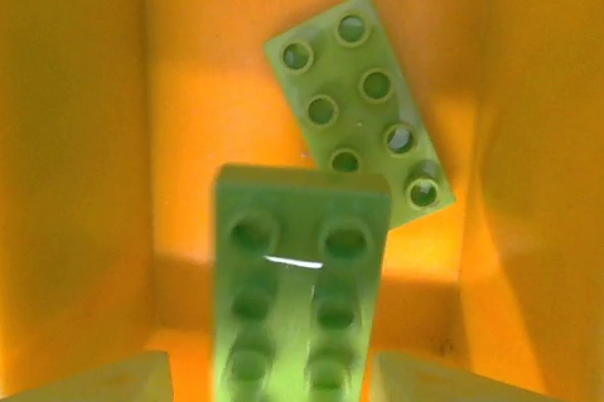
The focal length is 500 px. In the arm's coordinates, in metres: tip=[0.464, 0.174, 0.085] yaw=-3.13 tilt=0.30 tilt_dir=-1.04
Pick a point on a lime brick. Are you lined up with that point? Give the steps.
Lime brick: at (299, 301)
Where the gripper would land: (277, 348)
Error right in the picture ≈ 0.005 m
Error up in the picture ≈ 0.011 m
Picture right, in the arm's axes = (cos(yaw), sin(yaw)) = (cos(-3.13), sin(-3.13)) = (-1.000, -0.012)
Picture up, in the arm's axes = (-sin(yaw), cos(yaw)) = (0.012, -1.000)
Move = error right × picture right + error up × picture up = 0.005 × (-1.000, -0.012) + 0.011 × (0.012, -1.000) = (-0.005, -0.011) m
Target = tip + move = (0.464, 0.174) + (-0.005, -0.011) = (0.459, 0.163) m
Length of the move = √((-0.005)² + (-0.011)²) = 0.012 m
Lined up (within 0.02 m)? 0.012 < 0.02, so yes
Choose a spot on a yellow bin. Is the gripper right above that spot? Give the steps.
Yellow bin: at (48, 136)
Where the gripper would land: (277, 348)
Error right in the picture ≈ -0.047 m
Error up in the picture ≈ 0.044 m
Picture right, in the arm's axes = (cos(yaw), sin(yaw)) = (cos(-3.13), sin(-3.13)) = (-1.000, -0.012)
Picture up, in the arm's axes = (-sin(yaw), cos(yaw)) = (0.012, -1.000)
Move = error right × picture right + error up × picture up = -0.047 × (-1.000, -0.012) + 0.044 × (0.012, -1.000) = (0.048, -0.043) m
Target = tip + move = (0.464, 0.174) + (0.048, -0.043) = (0.512, 0.131) m
Length of the move = √(0.048² + (-0.043)²) = 0.064 m
Lined up (within 0.02 m)? 0.064 ≥ 0.02, so no
